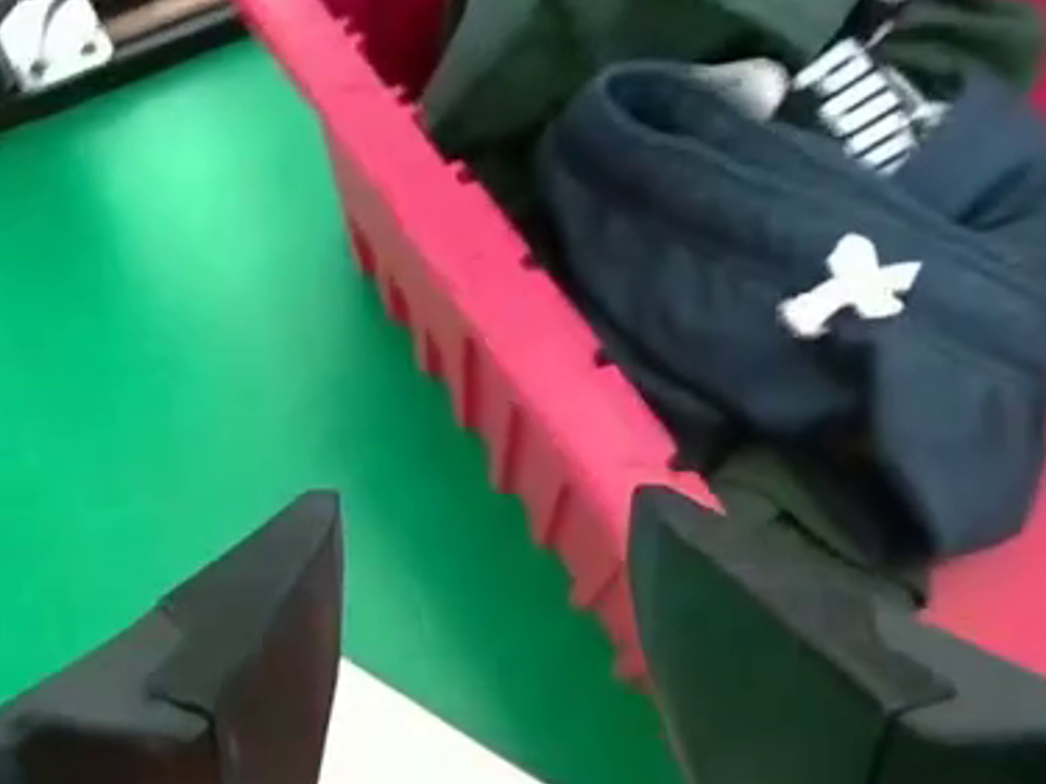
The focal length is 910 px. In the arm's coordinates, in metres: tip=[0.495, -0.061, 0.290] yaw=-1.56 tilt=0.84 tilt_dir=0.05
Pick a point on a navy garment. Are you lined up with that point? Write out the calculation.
Navy garment: pixel (815, 255)
Spot straight below the gripper: (449, 769)
Gap right in the picture ≈ 0.129 m
Gap up in the picture ≈ 0.155 m
Picture right, in the arm's axes = (cos(yaw), sin(yaw)) = (cos(-1.56), sin(-1.56)) = (0.011, -1.000)
Picture up, in the arm's axes = (-sin(yaw), cos(yaw)) = (1.000, 0.011)
Move = gap right × picture right + gap up × picture up = 0.129 × (0.011, -1.000) + 0.155 × (1.000, 0.011) = (0.156, -0.127) m
Goal = tip + move = (0.495, -0.061) + (0.156, -0.127) = (0.651, -0.188) m
Distance to move = √(0.156² + (-0.127)²) = 0.201 m
Lined up (within 0.02 m)? 0.201 ≥ 0.02, so no
